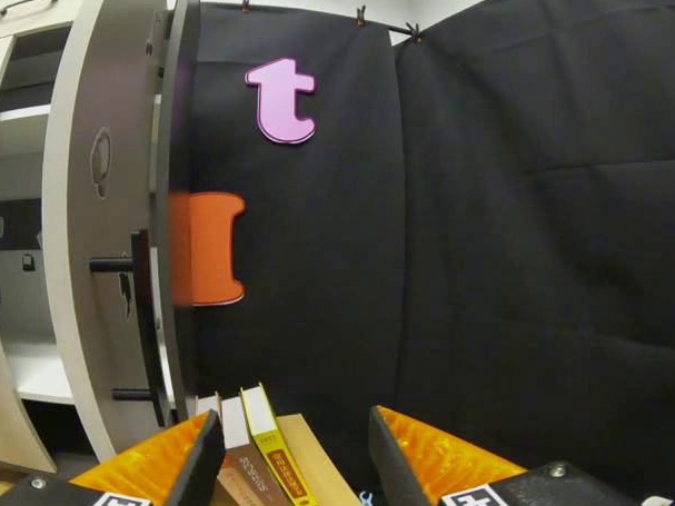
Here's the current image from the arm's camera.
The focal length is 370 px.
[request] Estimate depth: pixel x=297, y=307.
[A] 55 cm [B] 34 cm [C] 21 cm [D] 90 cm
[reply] [D]
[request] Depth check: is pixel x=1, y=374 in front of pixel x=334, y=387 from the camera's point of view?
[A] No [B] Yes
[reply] [B]
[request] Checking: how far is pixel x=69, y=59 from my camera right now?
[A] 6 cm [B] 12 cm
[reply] [B]
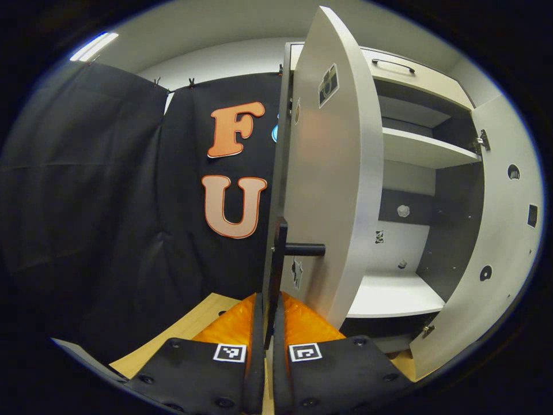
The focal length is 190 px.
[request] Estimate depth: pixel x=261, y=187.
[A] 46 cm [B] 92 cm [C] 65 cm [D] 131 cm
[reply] [C]
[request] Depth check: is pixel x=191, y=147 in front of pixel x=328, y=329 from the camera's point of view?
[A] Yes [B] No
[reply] [B]
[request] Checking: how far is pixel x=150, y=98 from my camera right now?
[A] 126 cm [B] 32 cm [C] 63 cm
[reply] [C]
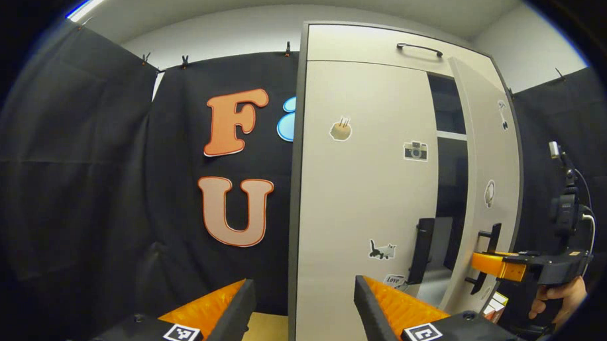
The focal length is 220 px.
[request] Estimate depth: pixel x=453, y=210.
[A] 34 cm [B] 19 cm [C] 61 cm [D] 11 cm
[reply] [C]
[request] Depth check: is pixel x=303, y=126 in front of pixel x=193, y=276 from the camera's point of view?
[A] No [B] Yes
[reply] [B]
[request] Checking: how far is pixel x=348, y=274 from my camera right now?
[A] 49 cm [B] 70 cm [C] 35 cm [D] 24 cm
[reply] [C]
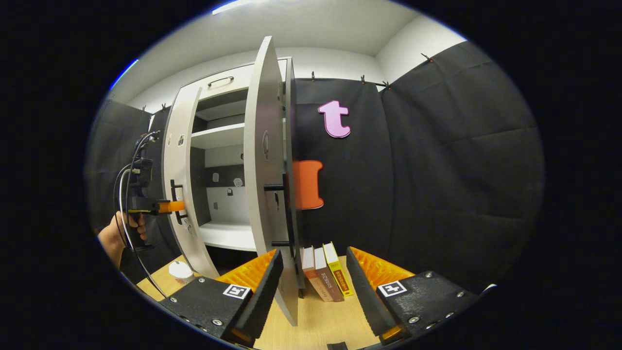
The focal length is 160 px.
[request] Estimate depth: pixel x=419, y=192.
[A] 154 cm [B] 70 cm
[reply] [B]
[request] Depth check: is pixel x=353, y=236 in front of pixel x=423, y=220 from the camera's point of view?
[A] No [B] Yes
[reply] [A]
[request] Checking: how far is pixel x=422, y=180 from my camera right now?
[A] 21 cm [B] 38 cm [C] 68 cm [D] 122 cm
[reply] [C]
